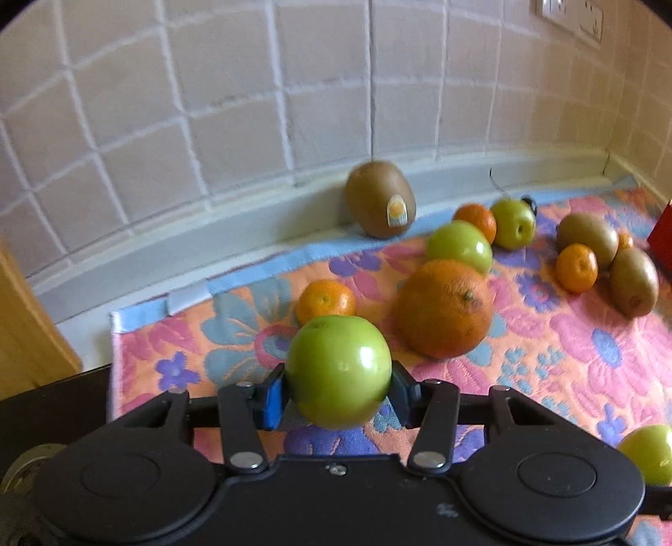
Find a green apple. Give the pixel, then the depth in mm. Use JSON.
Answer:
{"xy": [338, 370], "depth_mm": 116}

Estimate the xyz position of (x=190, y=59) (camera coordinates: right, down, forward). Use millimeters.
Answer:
(-103, -163, 153)

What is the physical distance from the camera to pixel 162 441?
0.062m

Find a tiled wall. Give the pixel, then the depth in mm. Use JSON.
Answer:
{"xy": [294, 105], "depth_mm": 211}

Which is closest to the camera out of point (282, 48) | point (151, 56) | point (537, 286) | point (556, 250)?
point (151, 56)

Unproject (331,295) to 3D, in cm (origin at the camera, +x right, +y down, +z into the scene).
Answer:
(-0.4, 0.1, 19.0)

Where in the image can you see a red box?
(662,240)

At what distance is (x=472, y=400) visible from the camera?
0.097 meters

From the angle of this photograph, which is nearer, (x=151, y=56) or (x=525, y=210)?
(x=151, y=56)

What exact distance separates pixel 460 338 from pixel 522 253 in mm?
149

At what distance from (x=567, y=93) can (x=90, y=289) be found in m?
0.611

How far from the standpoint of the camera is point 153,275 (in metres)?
0.247

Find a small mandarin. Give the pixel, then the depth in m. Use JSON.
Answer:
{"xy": [326, 300], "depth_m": 0.187}

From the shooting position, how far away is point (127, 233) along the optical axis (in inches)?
8.79

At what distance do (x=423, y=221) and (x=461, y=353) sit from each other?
0.493 ft

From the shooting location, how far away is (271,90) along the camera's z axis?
0.196 meters

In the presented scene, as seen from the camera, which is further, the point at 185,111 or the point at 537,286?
the point at 537,286

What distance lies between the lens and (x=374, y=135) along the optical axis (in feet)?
0.839

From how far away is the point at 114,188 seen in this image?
193 millimetres

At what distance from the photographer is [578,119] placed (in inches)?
12.47

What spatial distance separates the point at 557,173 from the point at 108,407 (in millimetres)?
592
